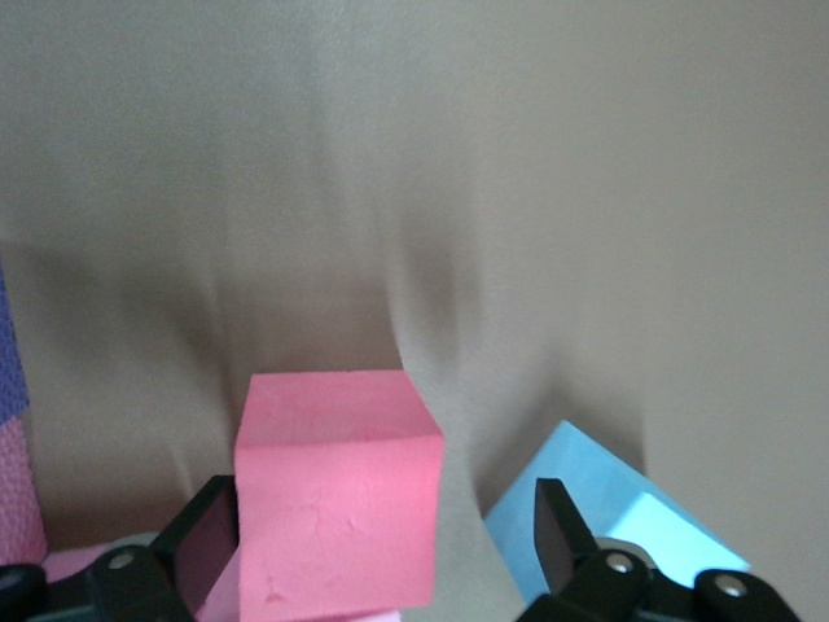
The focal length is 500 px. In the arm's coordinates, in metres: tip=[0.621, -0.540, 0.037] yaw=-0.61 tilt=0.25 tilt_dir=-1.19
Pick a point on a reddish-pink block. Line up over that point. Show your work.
Reddish-pink block: pixel (338, 490)
Spot straight below the gripper: (387, 506)
Error right in the picture ≈ -0.016 m
Error up in the picture ≈ 0.019 m
Picture right, in the arm's axes = (cos(yaw), sin(yaw)) = (cos(-0.61), sin(-0.61)) = (0.820, -0.573)
Picture up, in the arm's axes = (-sin(yaw), cos(yaw)) = (0.573, 0.820)
Move = error right × picture right + error up × picture up = -0.016 × (0.820, -0.573) + 0.019 × (0.573, 0.820) = (-0.002, 0.025) m
Target = tip + move = (0.621, -0.540) + (-0.002, 0.025) = (0.619, -0.515) m
Length of the move = √((-0.002)² + 0.025²) = 0.025 m
Lined up to begin with (within 0.02 m)? 0.025 ≥ 0.02, so no
